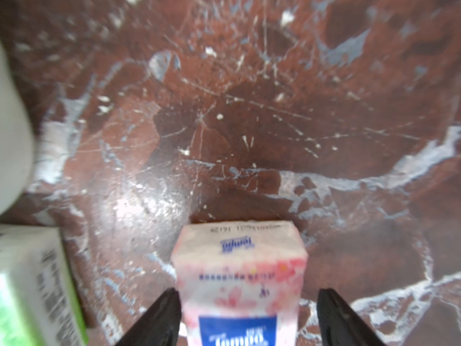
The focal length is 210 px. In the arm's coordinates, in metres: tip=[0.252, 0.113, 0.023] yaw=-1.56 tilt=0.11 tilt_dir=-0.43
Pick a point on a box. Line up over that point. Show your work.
Box: pixel (22, 318)
Where the gripper would land: (249, 295)
Offset right in the picture ≈ -0.092 m
Offset up in the picture ≈ 0.003 m
Picture right, in the arm's axes = (cos(yaw), sin(yaw)) = (cos(-1.56), sin(-1.56)) = (0.011, -1.000)
Picture up, in the arm's axes = (-sin(yaw), cos(yaw)) = (1.000, 0.011)
Move = offset right × picture right + offset up × picture up = -0.092 × (0.011, -1.000) + 0.003 × (1.000, 0.011) = (0.002, 0.092) m
Target = tip + move = (0.252, 0.113) + (0.002, 0.092) = (0.254, 0.205) m
Distance to move = √(0.002² + 0.092²) = 0.092 m
Already lined up (within 0.02 m)? 0.092 ≥ 0.02, so no
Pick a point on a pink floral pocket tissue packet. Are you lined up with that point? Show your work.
Pink floral pocket tissue packet: pixel (240, 262)
Where the gripper would land: (249, 295)
Offset right in the picture ≈ -0.004 m
Offset up in the picture ≈ 0.027 m
Picture right, in the arm's axes = (cos(yaw), sin(yaw)) = (cos(-1.56), sin(-1.56)) = (0.011, -1.000)
Picture up, in the arm's axes = (-sin(yaw), cos(yaw)) = (1.000, 0.011)
Move = offset right × picture right + offset up × picture up = -0.004 × (0.011, -1.000) + 0.027 × (1.000, 0.011) = (0.027, 0.004) m
Target = tip + move = (0.252, 0.113) + (0.027, 0.004) = (0.279, 0.117) m
Distance to move = √(0.027² + 0.004²) = 0.027 m
Lined up (within 0.02 m)? 0.027 ≥ 0.02, so no
